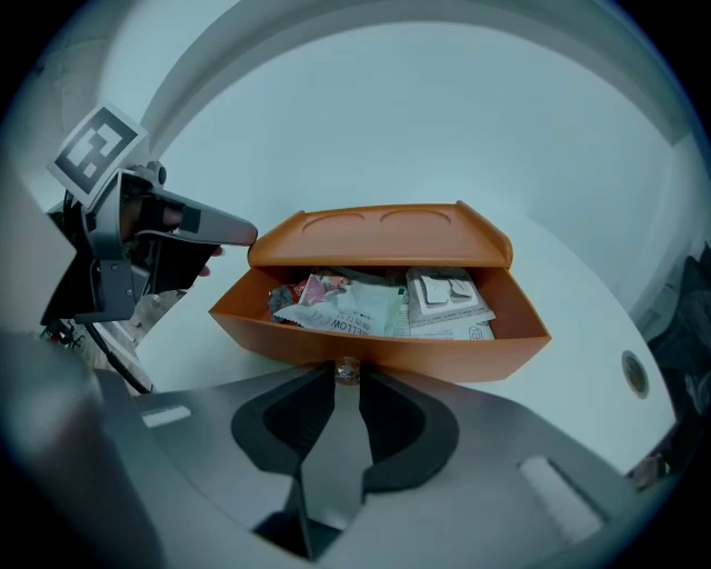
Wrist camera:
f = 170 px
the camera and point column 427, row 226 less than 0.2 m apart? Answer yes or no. yes
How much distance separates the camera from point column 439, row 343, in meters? 0.089 m
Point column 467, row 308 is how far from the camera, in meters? 0.126 m
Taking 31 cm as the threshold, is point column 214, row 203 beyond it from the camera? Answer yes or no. yes
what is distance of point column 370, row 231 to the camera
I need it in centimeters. 17.1 cm
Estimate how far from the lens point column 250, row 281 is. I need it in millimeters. 159 mm
